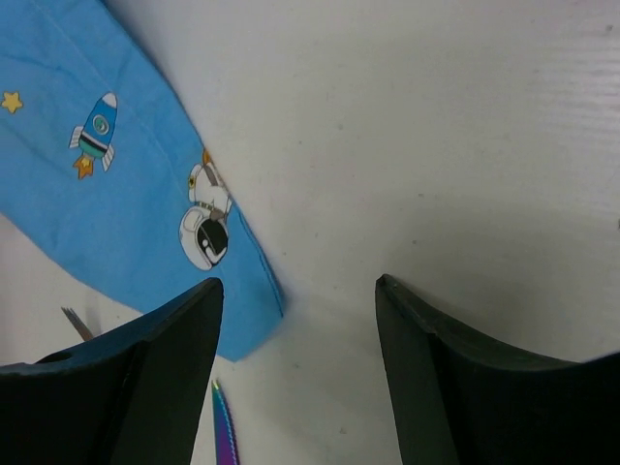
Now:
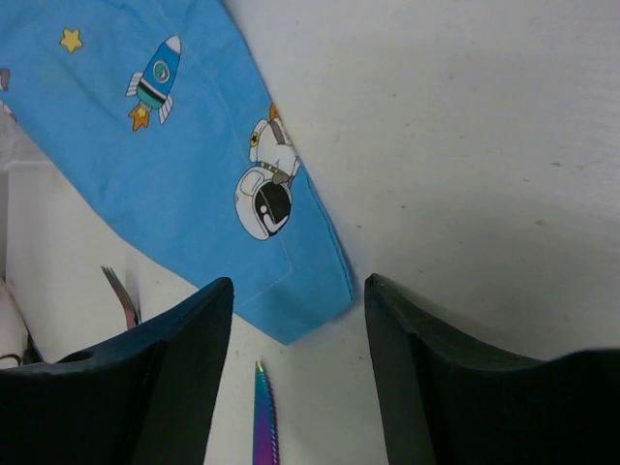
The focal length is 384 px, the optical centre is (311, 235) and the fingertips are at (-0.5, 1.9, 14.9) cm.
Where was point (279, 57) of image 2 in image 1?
[207, 108]
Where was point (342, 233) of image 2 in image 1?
[271, 260]
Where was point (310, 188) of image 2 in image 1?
[242, 222]
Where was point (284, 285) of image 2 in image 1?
[228, 308]
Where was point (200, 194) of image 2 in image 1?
[148, 232]
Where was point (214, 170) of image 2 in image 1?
[159, 210]
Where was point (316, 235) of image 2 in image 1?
[250, 263]
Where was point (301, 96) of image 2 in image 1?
[228, 143]
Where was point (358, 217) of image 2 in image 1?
[283, 246]
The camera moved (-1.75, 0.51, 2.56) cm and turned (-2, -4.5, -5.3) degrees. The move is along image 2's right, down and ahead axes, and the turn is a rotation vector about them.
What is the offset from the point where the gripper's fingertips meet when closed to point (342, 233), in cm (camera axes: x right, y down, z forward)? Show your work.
Same point in image 1: (271, 260)
Lens distortion: small
Corrected for the turn = (271, 260) rotated by (2, 4.5, 5.3) degrees = (300, 244)
Disparity in x = 300 - 342 = -42 px
Pixels from centre = 300 - 311 = -11 px
Depth = (focal length * move right - pixels from centre * move ahead) / disparity = (384 * (-1.75) - (-11) * 2.56) / (-42) = (-672 - (-28.16)) / (-42) = -643.84 / (-42) = 15.3 cm
Right of the camera = (x - centre x) * depth / focal length = (342 - 311) * 15.3 / 384 = 1.2 cm
Down from the camera = (y - centre y) * depth / focal length = (233 - 235) * 15.3 / 384 = -0.1 cm
From the fingertips = (right, down, depth) - fingertips = (1.2, -0.1, 15.3) - (-0.5, 1.9, 14.9) = (1.7, -2.0, 0.4) cm
If I closed now, would that point be between the fingertips? no
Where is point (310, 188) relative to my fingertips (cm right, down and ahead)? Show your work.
Same point in image 1: (242, 222)
Lens distortion: small
Corrected for the turn = (242, 222) rotated by (2, 4.5, 5.3) degrees = (275, 204)
Disparity in x = 275 - 310 = -35 px
Pixels from centre = 275 - 311 = -36 px
Depth = (focal length * move right - pixels from centre * move ahead) / disparity = (384 * (-1.75) - (-36) * 2.56) / (-35) = (-672 - (-92.16)) / (-35) = -579.84 / (-35) = 16.6 cm
Right of the camera = (x - centre x) * depth / focal length = (310 - 311) * 16.6 / 384 = 0.0 cm
Down from the camera = (y - centre y) * depth / focal length = (188 - 235) * 16.6 / 384 = -2.0 cm
From the fingertips = (right, down, depth) - fingertips = (0.0, -2.0, 16.6) - (-0.5, 1.9, 14.9) = (0.5, -3.9, 1.7) cm
If I closed now, would that point be between the fingertips? no
